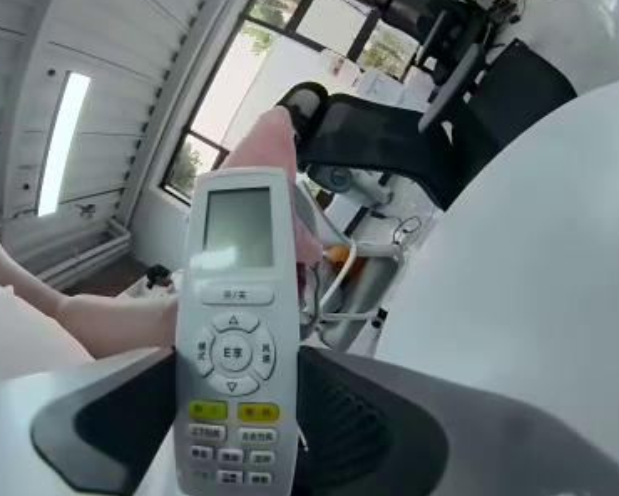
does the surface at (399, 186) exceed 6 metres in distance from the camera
nope
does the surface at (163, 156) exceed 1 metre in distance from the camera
yep
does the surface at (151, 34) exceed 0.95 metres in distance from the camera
yep
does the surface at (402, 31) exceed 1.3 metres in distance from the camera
yep
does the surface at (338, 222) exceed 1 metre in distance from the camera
yep
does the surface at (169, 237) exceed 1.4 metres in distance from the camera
yep
